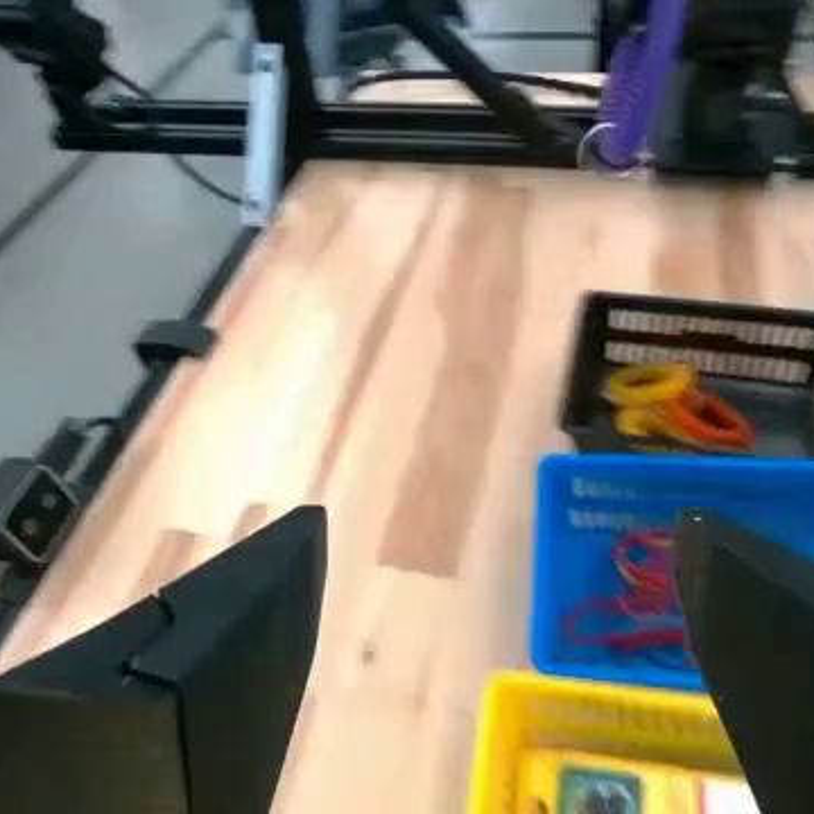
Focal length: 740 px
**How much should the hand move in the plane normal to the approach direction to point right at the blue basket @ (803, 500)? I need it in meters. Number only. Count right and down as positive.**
(0.172, 0.113)

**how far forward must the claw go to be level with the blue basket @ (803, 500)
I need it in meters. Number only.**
0.225

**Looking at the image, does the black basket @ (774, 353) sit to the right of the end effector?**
Yes.

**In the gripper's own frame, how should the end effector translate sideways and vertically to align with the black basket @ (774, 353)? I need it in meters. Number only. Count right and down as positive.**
(0.195, 0.067)

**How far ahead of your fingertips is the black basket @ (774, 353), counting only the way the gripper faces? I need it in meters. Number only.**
0.326

